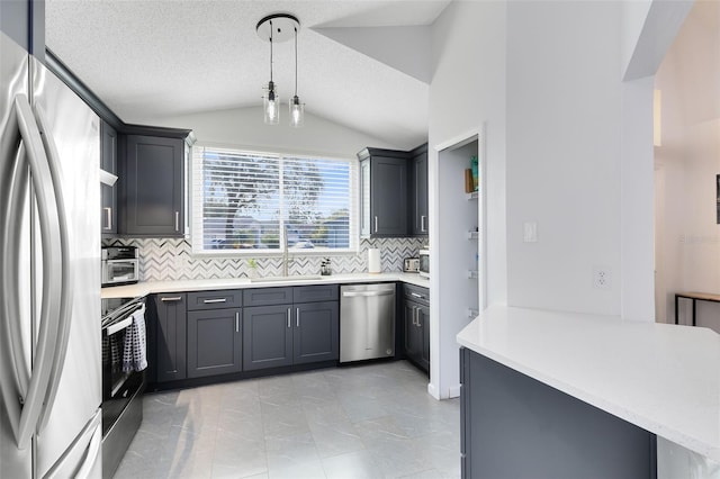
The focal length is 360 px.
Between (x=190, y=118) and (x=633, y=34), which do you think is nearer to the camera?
(x=633, y=34)

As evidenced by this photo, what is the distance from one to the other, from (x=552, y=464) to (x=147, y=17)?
3176 millimetres

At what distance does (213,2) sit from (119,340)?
2200 millimetres

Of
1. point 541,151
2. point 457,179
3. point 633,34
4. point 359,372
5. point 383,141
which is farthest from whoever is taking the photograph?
point 383,141

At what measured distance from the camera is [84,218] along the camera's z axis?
118cm

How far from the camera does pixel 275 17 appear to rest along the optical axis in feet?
8.27

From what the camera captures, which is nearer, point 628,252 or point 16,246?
point 16,246

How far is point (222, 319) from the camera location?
3383 millimetres

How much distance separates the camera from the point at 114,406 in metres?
2.12

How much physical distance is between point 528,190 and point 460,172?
3.18 feet

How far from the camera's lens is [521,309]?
2125 millimetres

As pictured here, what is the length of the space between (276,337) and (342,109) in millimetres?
2527

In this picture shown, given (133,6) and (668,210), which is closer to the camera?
(133,6)

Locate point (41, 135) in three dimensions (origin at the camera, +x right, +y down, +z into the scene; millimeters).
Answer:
(-735, -240, 839)

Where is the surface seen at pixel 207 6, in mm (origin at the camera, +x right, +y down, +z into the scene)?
(-960, -1470, 2293)

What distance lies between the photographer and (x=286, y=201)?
171 inches

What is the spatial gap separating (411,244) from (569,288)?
2.85m

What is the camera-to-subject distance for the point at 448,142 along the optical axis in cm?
288

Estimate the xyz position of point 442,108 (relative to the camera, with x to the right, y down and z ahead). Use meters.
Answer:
(0.67, -1.07, 2.97)

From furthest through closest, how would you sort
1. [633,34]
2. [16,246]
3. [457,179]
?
1. [457,179]
2. [633,34]
3. [16,246]

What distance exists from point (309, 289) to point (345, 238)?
109cm

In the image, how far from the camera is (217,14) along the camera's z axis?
7.83 ft

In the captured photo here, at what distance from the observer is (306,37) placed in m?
2.82
